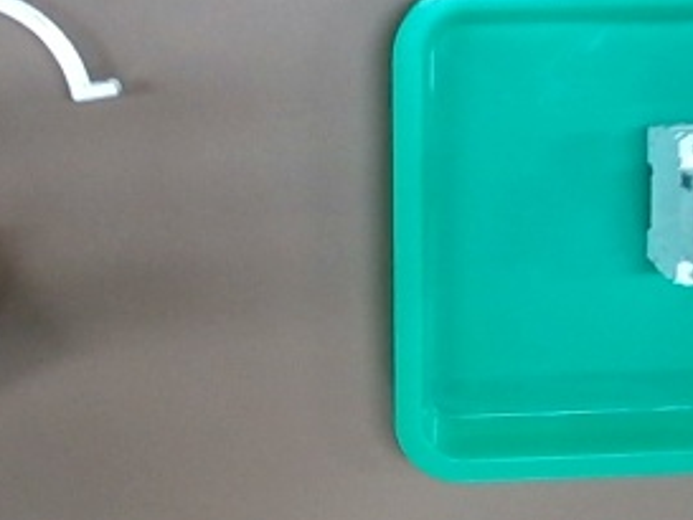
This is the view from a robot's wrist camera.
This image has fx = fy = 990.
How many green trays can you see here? There is one green tray.
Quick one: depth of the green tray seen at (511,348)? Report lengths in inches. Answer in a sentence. It's 21.4 inches away.
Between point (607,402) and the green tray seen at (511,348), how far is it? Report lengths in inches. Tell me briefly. About 2.5 inches apart.
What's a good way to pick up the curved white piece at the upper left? Pinch it gently across its thin curved part.
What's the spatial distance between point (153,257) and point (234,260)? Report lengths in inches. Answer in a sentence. They're about 1.7 inches apart.
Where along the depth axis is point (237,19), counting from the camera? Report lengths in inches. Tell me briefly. About 19.0 inches from the camera.
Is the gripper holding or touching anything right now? No, nothing in view is being held or touched by a gripper.
